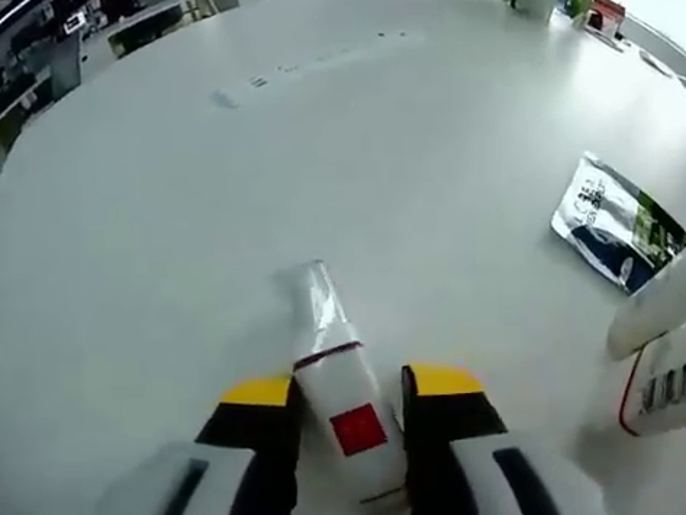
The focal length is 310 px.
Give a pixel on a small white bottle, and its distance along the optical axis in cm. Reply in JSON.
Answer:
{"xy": [340, 383], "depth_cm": 9.6}

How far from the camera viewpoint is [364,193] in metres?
0.180

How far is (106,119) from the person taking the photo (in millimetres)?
289

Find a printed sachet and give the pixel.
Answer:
[620, 224]

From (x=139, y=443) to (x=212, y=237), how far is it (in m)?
0.127

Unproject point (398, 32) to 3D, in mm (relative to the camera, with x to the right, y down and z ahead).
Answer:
(80, -321, 348)

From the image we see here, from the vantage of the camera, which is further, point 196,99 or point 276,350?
point 196,99

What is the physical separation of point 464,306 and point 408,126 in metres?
0.146

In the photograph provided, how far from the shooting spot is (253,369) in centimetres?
13.0

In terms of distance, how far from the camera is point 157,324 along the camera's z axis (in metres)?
0.142

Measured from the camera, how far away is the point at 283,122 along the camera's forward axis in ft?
0.748

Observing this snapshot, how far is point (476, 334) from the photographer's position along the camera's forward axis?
0.429ft

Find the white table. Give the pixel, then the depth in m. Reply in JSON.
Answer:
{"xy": [151, 247], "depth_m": 0.169}

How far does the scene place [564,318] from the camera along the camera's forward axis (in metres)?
0.128

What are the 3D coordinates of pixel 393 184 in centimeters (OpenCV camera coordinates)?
(3.1, -4.4, 18.3)

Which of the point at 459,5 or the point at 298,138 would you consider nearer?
the point at 298,138

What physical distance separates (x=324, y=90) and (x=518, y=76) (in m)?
0.236

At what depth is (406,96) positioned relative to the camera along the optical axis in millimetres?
240

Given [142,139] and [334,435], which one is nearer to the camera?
[334,435]

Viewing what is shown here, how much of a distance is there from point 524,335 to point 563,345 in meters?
0.025
